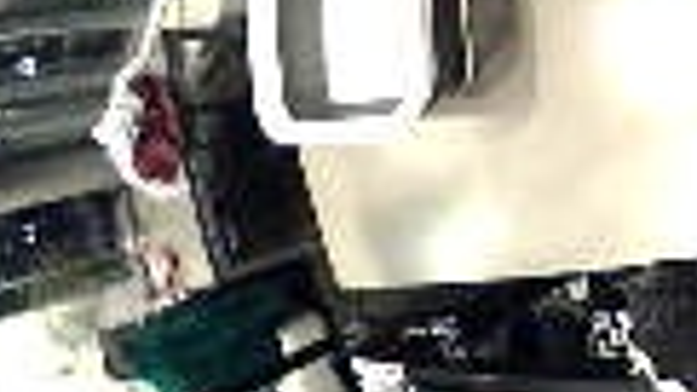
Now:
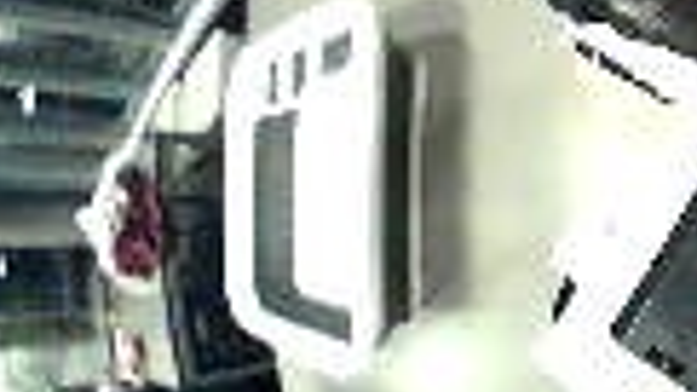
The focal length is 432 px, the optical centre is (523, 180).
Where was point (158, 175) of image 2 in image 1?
[170, 74]
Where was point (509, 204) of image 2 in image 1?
out of view
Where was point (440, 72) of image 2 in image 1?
out of view
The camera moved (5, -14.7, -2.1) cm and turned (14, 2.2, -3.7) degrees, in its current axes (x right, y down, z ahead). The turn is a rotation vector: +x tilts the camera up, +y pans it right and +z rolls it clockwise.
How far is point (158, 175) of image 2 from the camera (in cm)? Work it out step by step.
Same point in image 1: (170, 74)
Lens distortion: too large to triangulate
Depth by eye ≈ 130.7 cm
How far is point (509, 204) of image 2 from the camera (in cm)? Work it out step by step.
Same point in image 1: out of view, so can't triangulate
Depth by eye ≈ 43.1 cm
